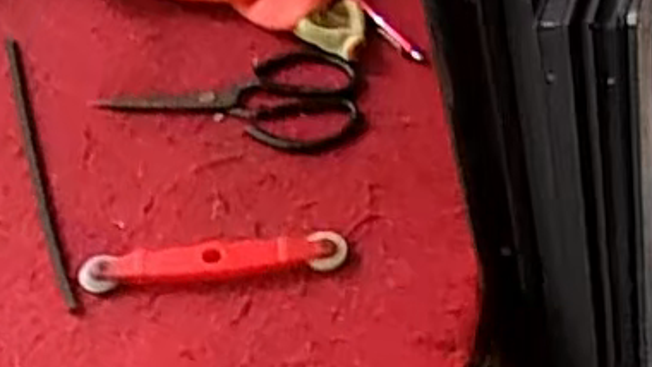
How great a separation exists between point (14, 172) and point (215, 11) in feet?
0.843

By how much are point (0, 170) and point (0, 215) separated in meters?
0.049

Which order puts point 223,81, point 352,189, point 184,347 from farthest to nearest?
point 223,81 > point 352,189 > point 184,347

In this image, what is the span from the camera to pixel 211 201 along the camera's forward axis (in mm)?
832

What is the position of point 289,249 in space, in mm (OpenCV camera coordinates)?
(-28, 50, 769)

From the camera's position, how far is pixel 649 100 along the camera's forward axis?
0.606 meters

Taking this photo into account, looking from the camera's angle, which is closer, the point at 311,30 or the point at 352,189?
the point at 352,189

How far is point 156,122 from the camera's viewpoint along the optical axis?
89.7 centimetres

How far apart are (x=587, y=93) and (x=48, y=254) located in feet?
1.423

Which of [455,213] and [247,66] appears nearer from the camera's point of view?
[455,213]

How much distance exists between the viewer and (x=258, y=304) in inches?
29.50

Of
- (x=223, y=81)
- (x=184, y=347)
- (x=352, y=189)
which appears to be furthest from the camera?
(x=223, y=81)

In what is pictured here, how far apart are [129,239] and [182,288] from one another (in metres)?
0.069

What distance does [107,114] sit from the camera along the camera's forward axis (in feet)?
2.975

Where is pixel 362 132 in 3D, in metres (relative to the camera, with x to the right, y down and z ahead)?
(0.032, -0.044, 0.869)

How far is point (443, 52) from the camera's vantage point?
2.073 feet

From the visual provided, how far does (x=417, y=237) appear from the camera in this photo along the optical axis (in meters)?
0.785

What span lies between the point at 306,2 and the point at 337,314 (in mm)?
353

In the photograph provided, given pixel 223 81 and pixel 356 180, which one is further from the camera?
pixel 223 81

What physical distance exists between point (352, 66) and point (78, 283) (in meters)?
0.317

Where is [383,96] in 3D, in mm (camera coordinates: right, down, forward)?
(52, -78, 902)

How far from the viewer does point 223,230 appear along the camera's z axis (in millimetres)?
813

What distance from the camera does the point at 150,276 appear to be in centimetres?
76.5
